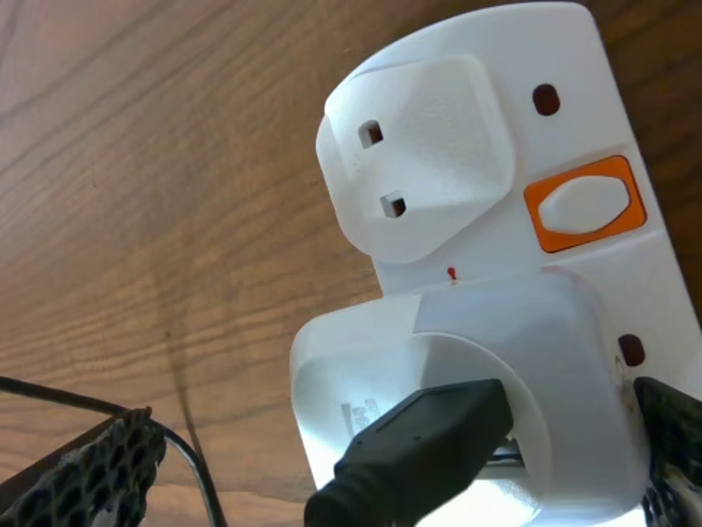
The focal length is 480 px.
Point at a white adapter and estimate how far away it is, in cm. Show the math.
Location: (483, 163)
Endpoints: (291, 352), (663, 224)
Size in pixels = √((663 − 291)² + (352 − 224)²) = 393 px
Physical size ≈ 8.3 cm
Depth = focal length × physical size ÷ size in pixels = 480 × 8.3 ÷ 393 = 10.1 cm
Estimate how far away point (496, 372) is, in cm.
7.5
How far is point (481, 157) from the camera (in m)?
0.103
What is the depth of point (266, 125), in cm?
16.8
